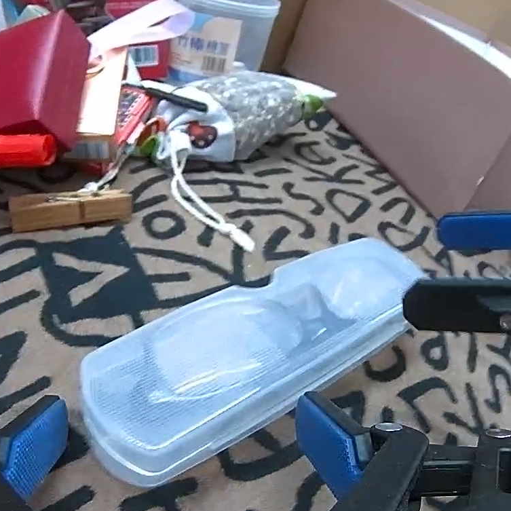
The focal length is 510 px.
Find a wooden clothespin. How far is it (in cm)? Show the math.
Location: (67, 208)
Opposite edges: (10, 215), (132, 201)
Apparent size = √((132 − 10)² + (215 − 201)²) = 123 px
True size ≈ 6.0 cm
Depth = focal length × true size ÷ apparent size = 510 × 6.0 ÷ 123 = 24.9 cm
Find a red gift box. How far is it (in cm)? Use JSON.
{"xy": [18, 79], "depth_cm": 21.5}
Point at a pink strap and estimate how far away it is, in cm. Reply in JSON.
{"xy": [161, 21], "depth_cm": 27.7}
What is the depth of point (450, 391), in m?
0.204
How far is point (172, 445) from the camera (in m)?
0.130
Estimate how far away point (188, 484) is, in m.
0.156
